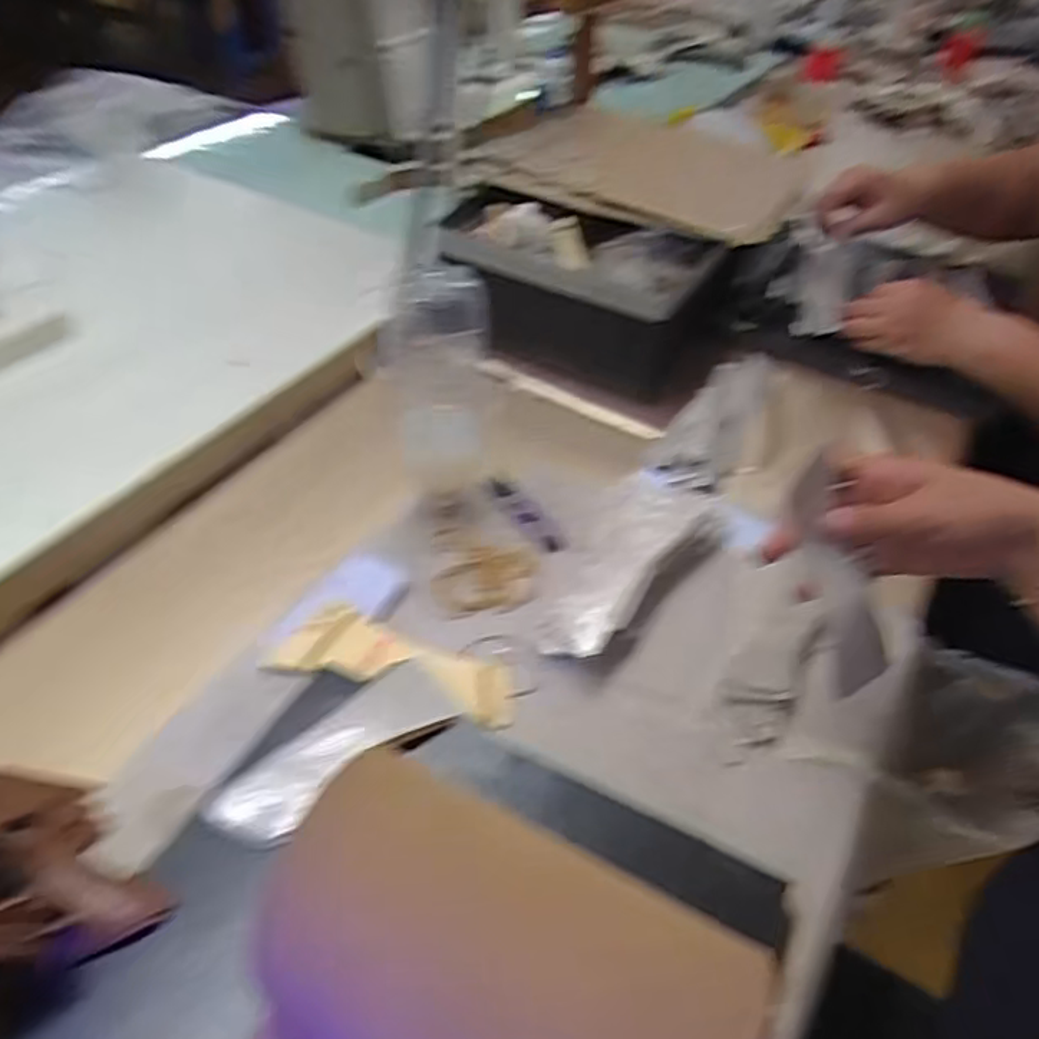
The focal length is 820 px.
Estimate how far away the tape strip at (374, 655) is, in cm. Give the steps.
Opposite edges: (277, 644), (513, 706)
Real size ~ 16.4 cm
Size in pixels = sqrt((513 - 277)**2 + (706 - 644)**2) = 244 px
Distance from the camera = focal length * real size / size in pixels = 820 * 16.4 / 244 = 55.1 cm
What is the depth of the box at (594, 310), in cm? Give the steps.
Opposite edges: (438, 240), (725, 308)
Real size ~ 29.1 cm
Size in pixels = sqrt((725 - 438)**2 + (308 - 240)**2) = 295 px
Distance from the camera = focal length * real size / size in pixels = 820 * 29.1 / 295 = 80.9 cm
